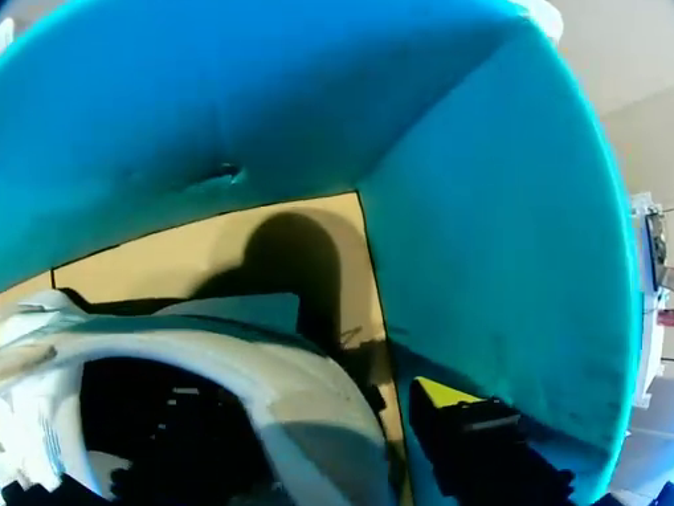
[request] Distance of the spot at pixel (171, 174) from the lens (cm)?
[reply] Approximately 8.5 cm.
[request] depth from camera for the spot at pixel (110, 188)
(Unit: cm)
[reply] Roughly 7.4 cm.
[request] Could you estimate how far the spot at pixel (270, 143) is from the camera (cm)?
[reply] Somewhere near 8.8 cm.
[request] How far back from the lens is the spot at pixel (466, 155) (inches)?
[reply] Approximately 2.9 in.
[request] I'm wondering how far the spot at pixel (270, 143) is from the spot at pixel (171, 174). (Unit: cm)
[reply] The distance is about 3.8 cm.
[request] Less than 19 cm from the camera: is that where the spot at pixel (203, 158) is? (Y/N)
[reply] Y.
